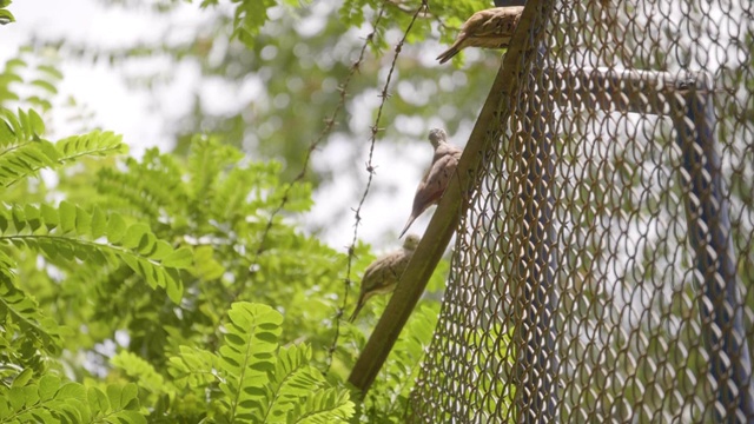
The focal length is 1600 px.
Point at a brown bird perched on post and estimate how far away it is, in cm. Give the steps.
Location: (435, 176)
Edge pixels: (399, 237), (447, 134)
Apparent size = √((447 - 399)² + (237 - 134)²) = 114 px
Real size ≈ 16.0 cm
Distance = focal length · real size / apparent size = 1600 · 16.0 / 114 = 224.6 cm
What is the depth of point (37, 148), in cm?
219.1
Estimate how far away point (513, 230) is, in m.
2.010
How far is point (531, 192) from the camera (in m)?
1.975
